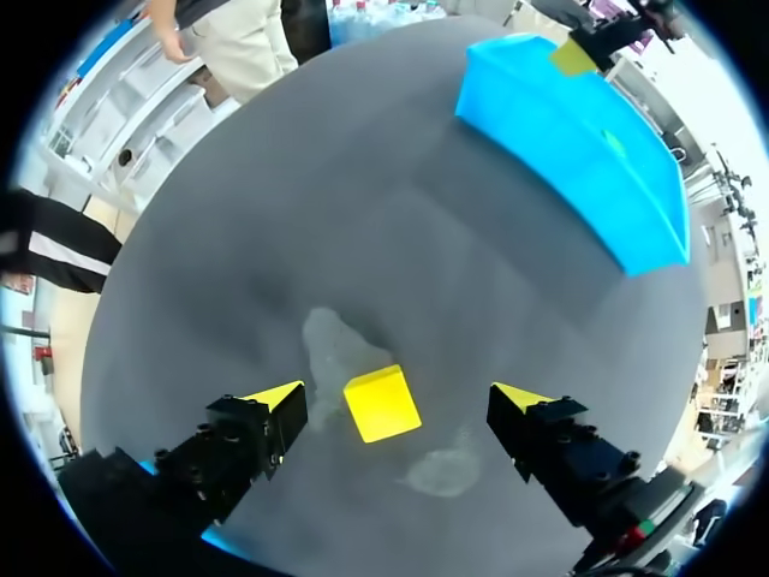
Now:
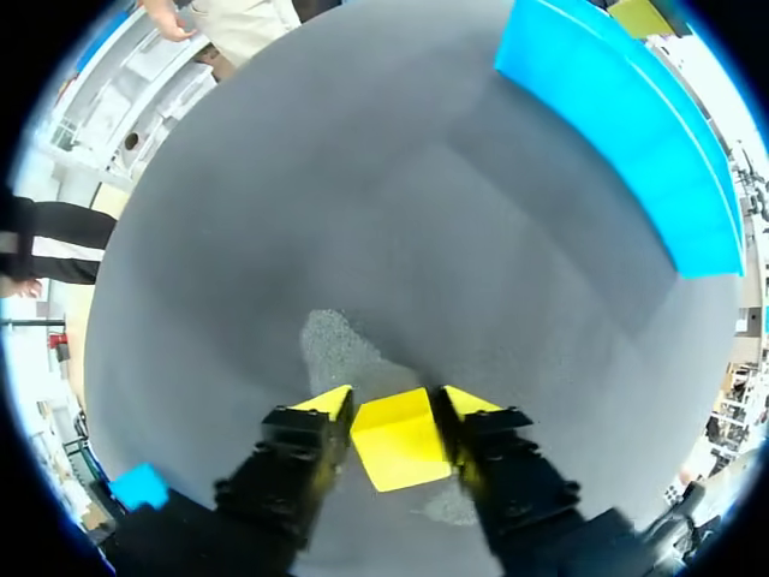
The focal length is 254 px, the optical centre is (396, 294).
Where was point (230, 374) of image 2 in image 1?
[242, 362]
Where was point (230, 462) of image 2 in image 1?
hidden
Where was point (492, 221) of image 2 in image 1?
[446, 241]
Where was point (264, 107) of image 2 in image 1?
[270, 146]
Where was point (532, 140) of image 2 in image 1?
[482, 174]
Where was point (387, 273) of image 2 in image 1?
[368, 280]
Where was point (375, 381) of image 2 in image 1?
[362, 360]
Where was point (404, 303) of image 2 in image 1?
[381, 301]
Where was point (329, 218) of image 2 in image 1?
[326, 240]
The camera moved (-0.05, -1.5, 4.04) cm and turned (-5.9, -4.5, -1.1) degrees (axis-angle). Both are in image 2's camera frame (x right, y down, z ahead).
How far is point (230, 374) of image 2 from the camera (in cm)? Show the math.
In image 1: (242, 362)
Lens distortion: too large to triangulate
Estimated depth: about 11.0 cm
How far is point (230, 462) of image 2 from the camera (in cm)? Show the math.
In image 1: hidden, so can't triangulate
Estimated depth: about 10.7 cm
